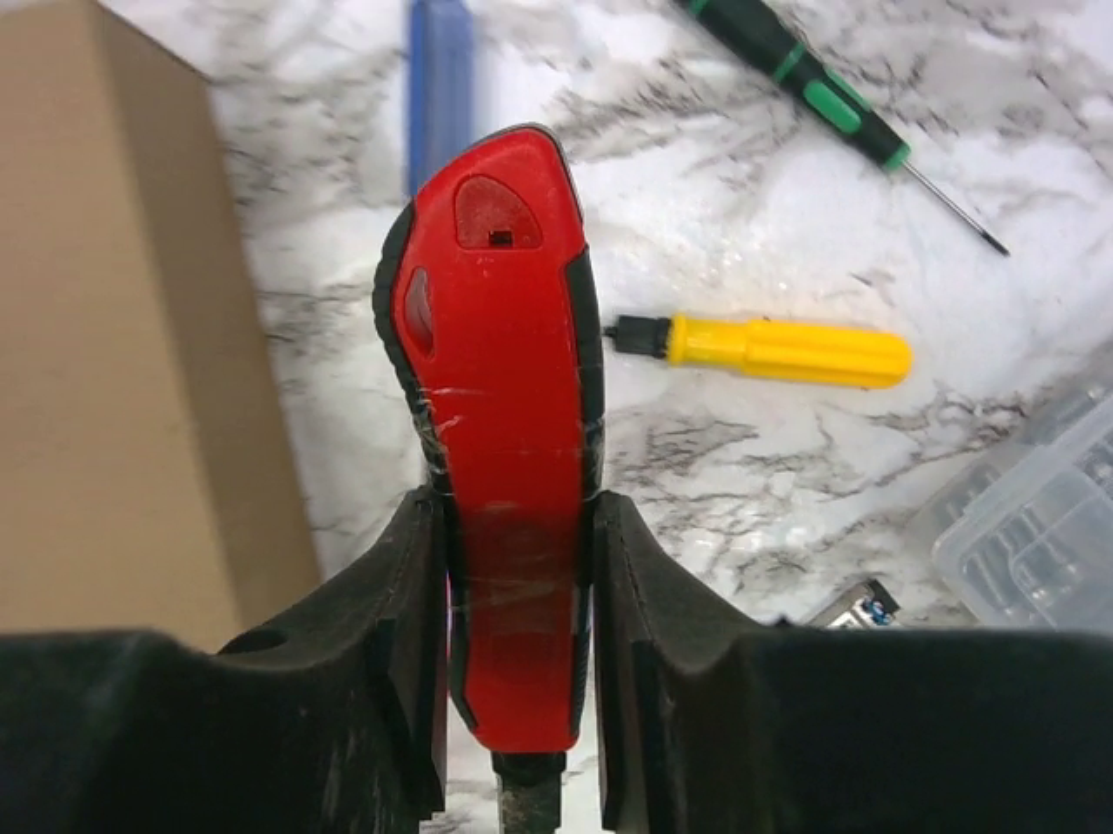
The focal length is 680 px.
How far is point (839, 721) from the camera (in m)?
0.03
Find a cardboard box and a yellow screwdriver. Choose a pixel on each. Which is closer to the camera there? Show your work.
Cardboard box: at (152, 511), depth ≈ 19.4 cm
Yellow screwdriver: at (793, 351), depth ≈ 22.7 cm
Compare the depths: 19.4 < 22.7
Closer to the camera: cardboard box
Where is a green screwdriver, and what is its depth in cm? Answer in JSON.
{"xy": [748, 26], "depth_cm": 21.9}
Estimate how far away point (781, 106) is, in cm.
23.4
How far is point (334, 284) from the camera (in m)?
0.25
